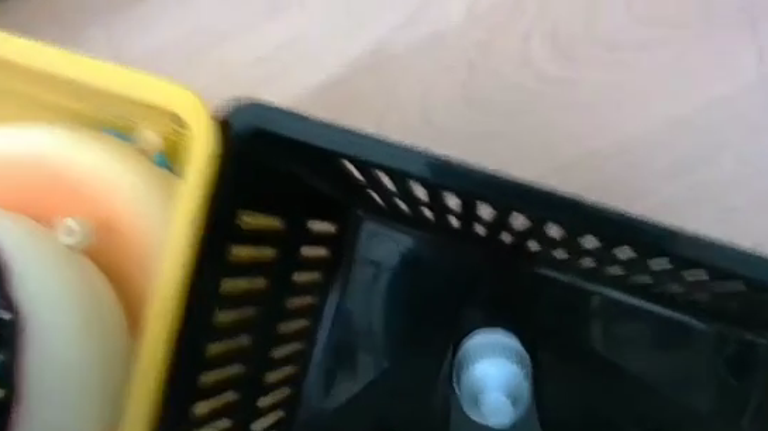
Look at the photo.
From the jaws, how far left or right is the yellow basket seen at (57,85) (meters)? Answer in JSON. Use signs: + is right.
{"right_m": -0.089}
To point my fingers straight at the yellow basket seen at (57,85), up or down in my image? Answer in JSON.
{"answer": "up"}
